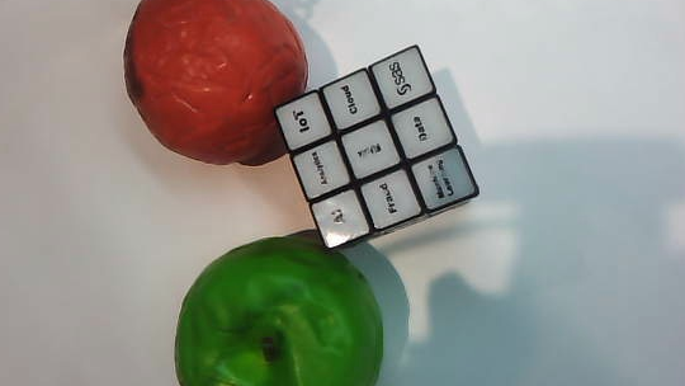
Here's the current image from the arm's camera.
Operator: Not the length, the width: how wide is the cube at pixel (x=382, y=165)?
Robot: 2.2 inches
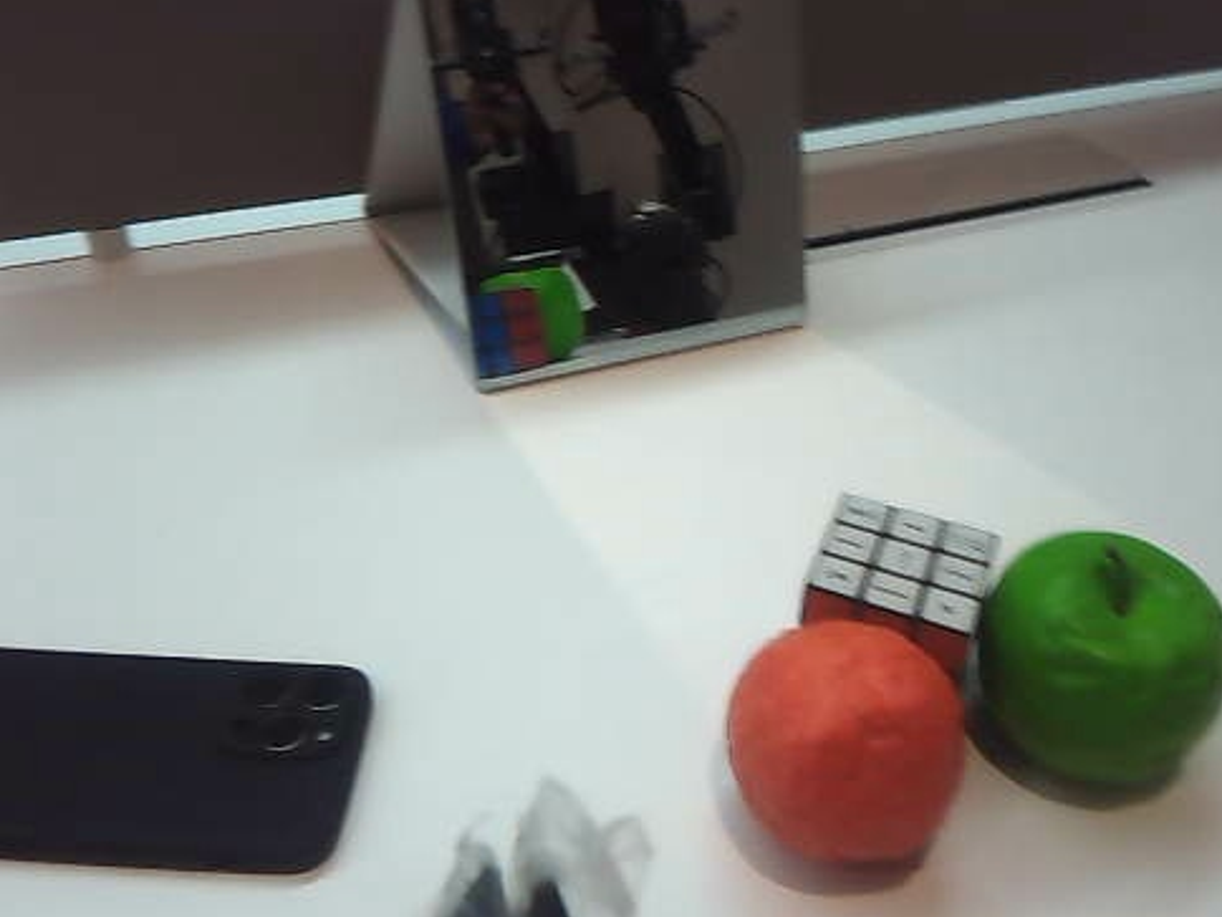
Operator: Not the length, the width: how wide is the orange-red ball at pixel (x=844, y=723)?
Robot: 2.7 inches
